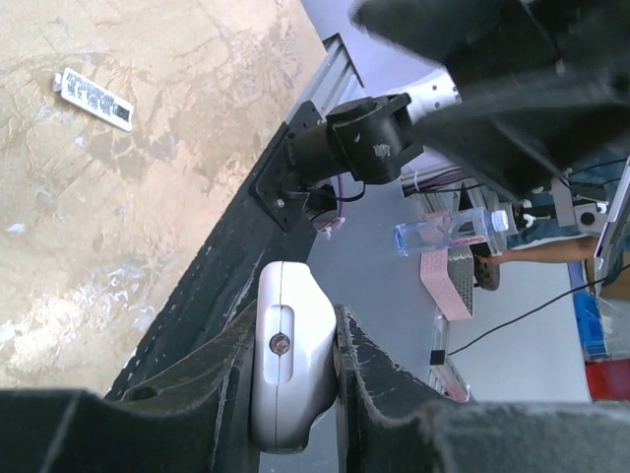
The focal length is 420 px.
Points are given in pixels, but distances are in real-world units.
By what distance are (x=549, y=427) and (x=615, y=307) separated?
323.0 centimetres

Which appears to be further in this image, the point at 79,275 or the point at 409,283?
the point at 409,283

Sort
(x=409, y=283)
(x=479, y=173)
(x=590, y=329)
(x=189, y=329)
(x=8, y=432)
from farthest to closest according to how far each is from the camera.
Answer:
1. (x=590, y=329)
2. (x=409, y=283)
3. (x=189, y=329)
4. (x=479, y=173)
5. (x=8, y=432)

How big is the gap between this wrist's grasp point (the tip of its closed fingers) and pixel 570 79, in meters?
0.13

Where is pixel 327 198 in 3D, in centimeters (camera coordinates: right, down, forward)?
(1.6, -4.9, 55.6)

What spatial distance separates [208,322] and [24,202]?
16.4cm

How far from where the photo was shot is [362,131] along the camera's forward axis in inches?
16.66

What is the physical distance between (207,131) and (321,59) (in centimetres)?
30.9

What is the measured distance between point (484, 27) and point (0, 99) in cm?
28.4

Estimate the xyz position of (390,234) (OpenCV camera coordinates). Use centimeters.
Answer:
(13.0, -0.4, 72.8)

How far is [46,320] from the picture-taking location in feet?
0.84

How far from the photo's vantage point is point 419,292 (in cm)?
79.1

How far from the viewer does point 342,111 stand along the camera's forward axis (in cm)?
43.6

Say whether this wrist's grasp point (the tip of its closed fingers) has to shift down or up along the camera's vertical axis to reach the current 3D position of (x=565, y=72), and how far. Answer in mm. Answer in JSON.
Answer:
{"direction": "up", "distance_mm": 89}

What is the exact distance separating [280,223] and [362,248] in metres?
0.20

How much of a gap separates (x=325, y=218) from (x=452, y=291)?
15.28 inches

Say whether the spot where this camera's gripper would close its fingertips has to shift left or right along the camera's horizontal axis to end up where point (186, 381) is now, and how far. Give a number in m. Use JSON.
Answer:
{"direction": "left", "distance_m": 0.020}

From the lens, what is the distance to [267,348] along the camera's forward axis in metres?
0.10

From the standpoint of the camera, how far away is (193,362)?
0.09 m

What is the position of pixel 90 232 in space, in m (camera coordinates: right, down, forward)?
(-0.153, -0.003, 0.290)

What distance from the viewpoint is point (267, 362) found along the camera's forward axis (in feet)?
0.30

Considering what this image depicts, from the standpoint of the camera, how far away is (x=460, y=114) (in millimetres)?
160

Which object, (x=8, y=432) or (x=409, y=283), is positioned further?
(x=409, y=283)

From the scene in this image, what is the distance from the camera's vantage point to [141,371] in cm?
30.3

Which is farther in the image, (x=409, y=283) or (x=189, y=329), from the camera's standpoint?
(x=409, y=283)

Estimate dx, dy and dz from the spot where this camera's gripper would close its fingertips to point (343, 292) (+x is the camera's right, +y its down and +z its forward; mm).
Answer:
(41, 48, 409)

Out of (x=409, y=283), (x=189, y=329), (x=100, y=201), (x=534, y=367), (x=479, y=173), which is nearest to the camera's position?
(x=479, y=173)
